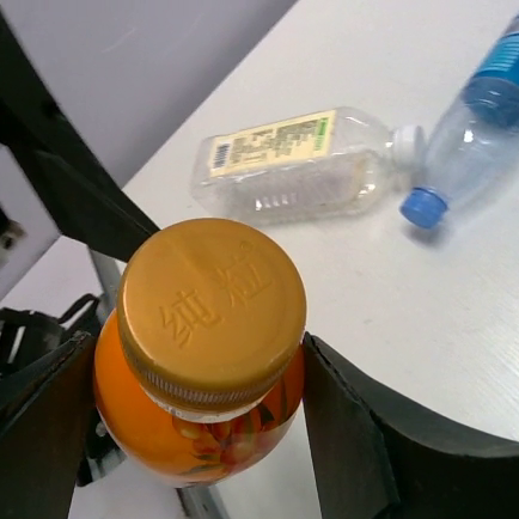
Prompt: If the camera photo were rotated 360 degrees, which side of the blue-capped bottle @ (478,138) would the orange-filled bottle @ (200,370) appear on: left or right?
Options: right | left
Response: left

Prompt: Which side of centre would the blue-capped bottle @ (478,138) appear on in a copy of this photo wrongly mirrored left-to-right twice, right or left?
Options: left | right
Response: right

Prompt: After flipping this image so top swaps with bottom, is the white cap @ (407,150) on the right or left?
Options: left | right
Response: right

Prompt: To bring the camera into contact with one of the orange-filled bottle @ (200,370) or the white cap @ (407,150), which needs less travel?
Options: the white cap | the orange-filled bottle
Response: the orange-filled bottle

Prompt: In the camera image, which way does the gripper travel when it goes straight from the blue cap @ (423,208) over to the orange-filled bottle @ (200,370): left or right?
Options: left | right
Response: left

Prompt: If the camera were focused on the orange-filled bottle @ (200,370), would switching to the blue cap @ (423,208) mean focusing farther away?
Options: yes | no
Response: yes

